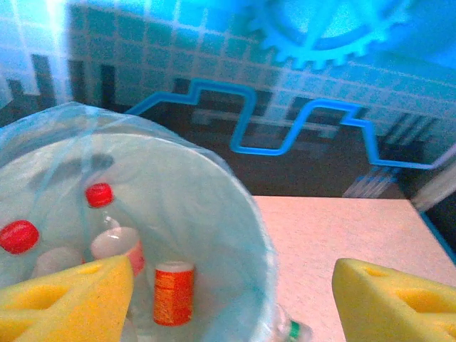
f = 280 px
If the orange label @ <173, 297> started tipping sideways toward the red cap @ <19, 235>, which side of the orange label @ <173, 297>, left or right as the camera sees it, would need a brace?
Answer: Left.
From the camera's view, to catch the red cap @ <19, 235> before it topples sideways into the orange label @ <173, 297>, put the support on its left or right side?
Answer: Right.
Once the picture is rotated 180 degrees, which would have the larger top-origin y pixel value, the red cap @ <19, 235> or the orange label @ <173, 297>?
Answer: The red cap.
